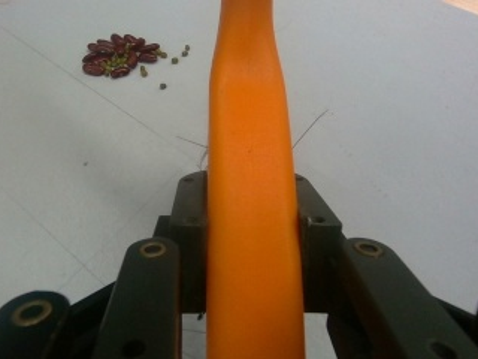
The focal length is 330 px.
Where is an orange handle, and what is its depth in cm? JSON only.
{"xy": [254, 272], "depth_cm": 7.5}
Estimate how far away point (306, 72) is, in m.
0.261
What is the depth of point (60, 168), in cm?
20.9
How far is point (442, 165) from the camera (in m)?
0.220
